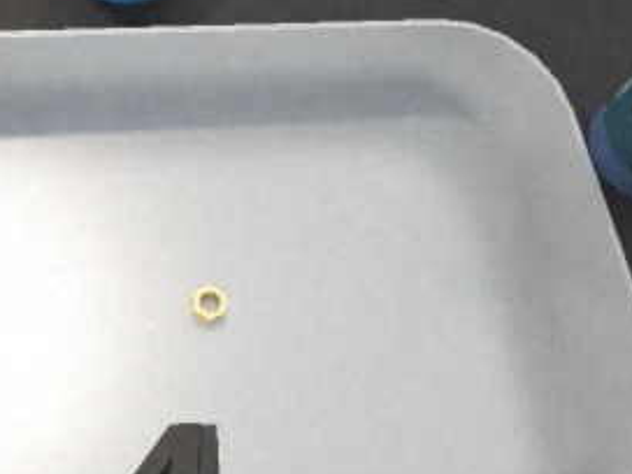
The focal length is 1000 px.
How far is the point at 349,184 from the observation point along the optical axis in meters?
0.443

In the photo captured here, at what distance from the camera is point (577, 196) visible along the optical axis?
42.1 cm

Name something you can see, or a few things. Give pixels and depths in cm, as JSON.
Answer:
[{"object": "bin", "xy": [59, 331], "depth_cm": 38.2}, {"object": "nut", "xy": [205, 314], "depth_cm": 39.3}]

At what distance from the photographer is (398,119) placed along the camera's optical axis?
46.4cm

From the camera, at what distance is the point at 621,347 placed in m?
0.401

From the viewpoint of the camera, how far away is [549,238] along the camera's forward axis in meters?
0.443

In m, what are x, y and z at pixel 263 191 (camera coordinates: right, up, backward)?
(-0.023, 0.019, -0.430)

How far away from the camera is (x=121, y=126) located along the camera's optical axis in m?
0.425

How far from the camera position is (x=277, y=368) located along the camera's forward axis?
0.399m

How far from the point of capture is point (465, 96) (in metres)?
0.467

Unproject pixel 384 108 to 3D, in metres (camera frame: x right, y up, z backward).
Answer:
(0.031, 0.059, -0.465)
